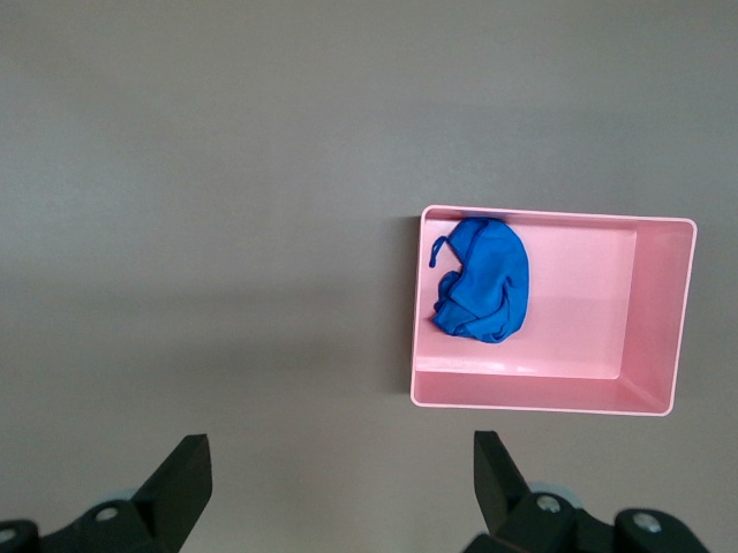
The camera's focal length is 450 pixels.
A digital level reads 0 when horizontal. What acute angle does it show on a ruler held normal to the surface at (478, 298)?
65°
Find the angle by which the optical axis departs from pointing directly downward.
7°
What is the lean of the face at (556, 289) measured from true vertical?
89°
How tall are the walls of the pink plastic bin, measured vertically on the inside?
9.5 cm
